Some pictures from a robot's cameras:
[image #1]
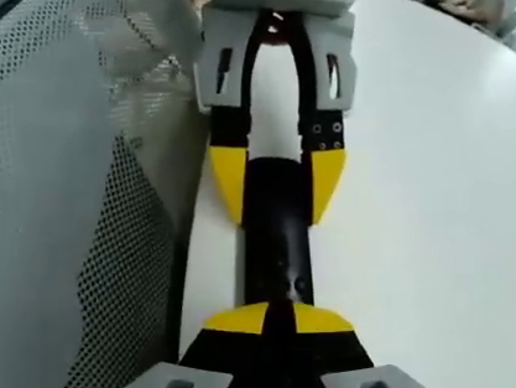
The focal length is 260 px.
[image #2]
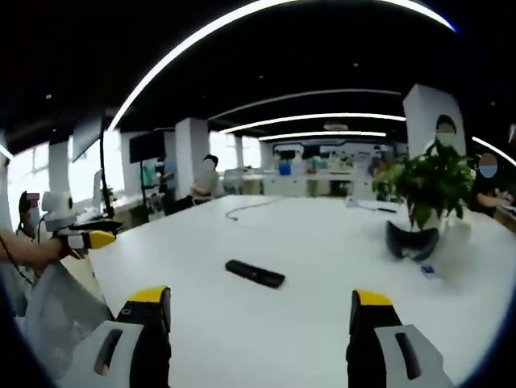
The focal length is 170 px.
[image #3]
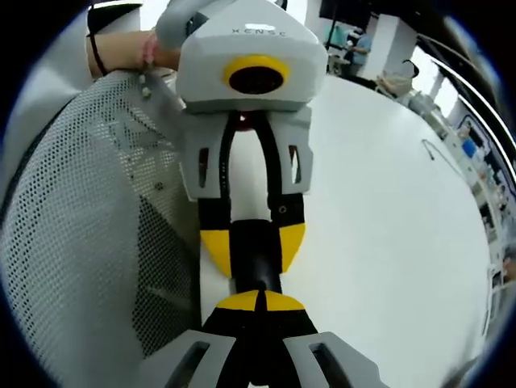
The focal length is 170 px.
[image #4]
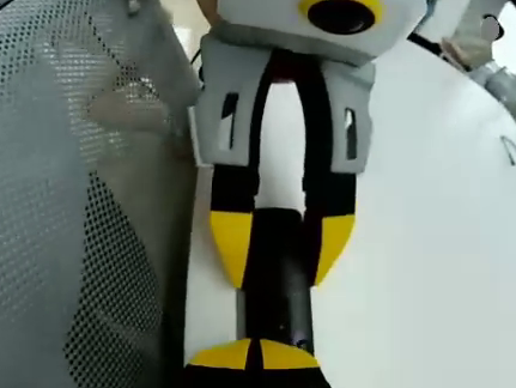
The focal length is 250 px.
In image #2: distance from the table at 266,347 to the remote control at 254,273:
17.8 cm
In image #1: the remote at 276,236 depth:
14.3 cm
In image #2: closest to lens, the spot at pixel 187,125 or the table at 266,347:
the table at 266,347
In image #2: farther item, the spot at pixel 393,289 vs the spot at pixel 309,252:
the spot at pixel 309,252
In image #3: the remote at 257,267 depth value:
12.9 cm
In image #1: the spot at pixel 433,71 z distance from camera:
28.7 cm
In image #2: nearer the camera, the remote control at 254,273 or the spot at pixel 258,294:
the spot at pixel 258,294
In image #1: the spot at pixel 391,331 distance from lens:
13.1 cm
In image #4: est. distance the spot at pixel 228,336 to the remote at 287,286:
4.5 cm
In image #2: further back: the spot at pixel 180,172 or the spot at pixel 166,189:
the spot at pixel 180,172
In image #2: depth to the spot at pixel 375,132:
381.1 cm
